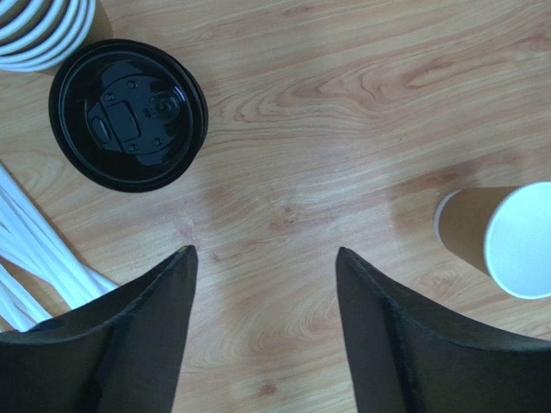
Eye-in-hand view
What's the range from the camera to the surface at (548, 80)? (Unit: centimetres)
Close to 36.0 centimetres.
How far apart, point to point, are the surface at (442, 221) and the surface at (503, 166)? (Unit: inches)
About 3.5 inches, straight-line.
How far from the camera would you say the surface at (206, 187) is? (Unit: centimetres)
Depth: 32.7 centimetres.
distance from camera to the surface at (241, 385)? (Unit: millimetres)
Estimated at 356 millimetres.
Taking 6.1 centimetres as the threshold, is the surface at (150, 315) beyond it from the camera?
yes
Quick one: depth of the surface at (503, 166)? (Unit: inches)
The surface at (503, 166) sits about 14.4 inches away.
